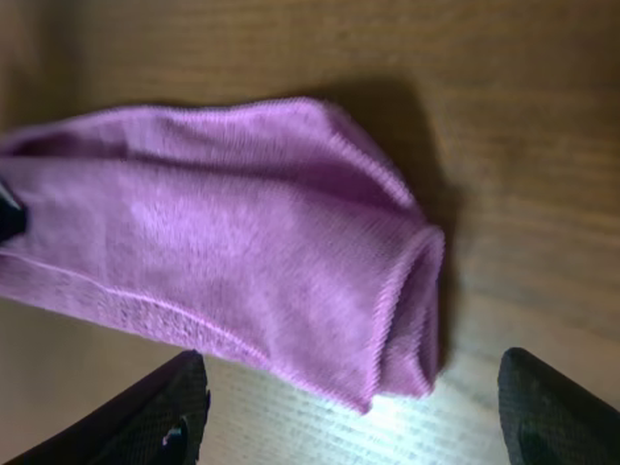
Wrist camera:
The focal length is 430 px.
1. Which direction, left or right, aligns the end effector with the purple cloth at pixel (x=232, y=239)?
Left for the purple cloth at pixel (x=232, y=239).
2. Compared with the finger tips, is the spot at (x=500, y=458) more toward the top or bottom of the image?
The spot at (x=500, y=458) is closer to the bottom edge than the finger tips.
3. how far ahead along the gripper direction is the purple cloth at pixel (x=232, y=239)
Around 3.9 in to go.
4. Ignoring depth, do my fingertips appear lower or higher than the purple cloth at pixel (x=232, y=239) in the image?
In the image, the fingertips appear lower than the purple cloth at pixel (x=232, y=239).
